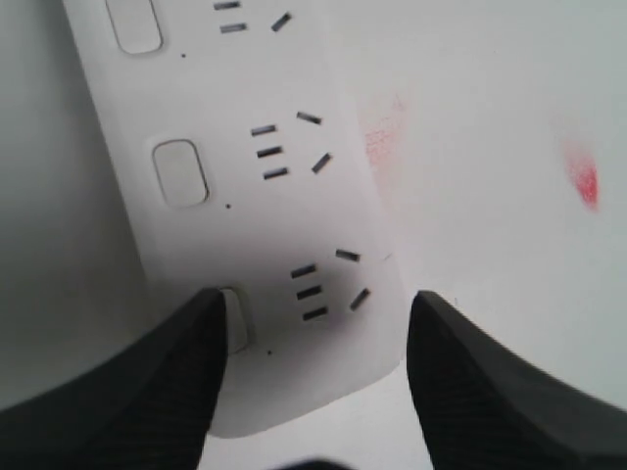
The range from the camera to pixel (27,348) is 143 millimeters.
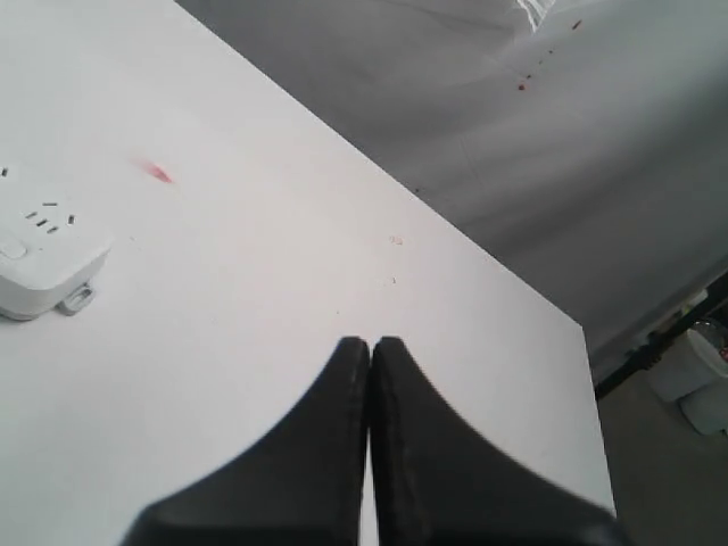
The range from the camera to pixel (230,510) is 55 millimeters.
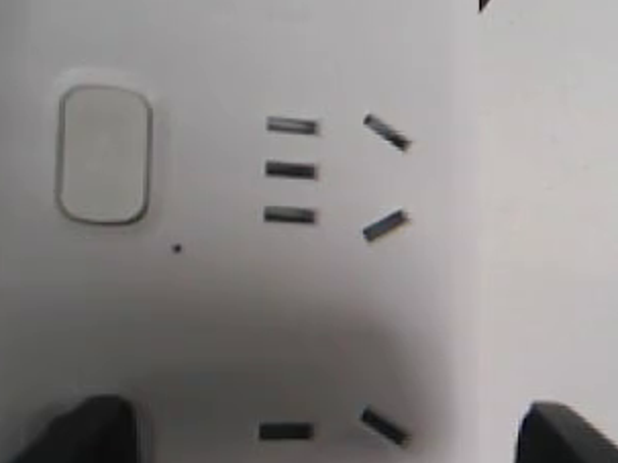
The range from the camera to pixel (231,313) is 131 millimeters.
